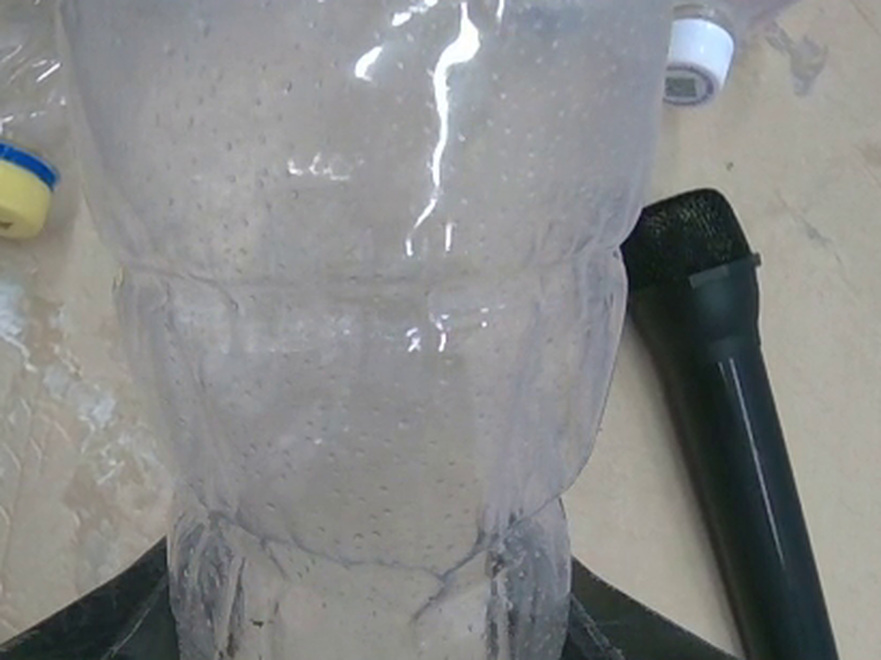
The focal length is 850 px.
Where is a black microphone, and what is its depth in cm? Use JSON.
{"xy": [691, 262], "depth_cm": 30.2}
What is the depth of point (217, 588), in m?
0.08
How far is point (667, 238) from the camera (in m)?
0.31
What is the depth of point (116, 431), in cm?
26.5
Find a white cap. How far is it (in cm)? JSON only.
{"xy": [702, 43], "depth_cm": 29.8}
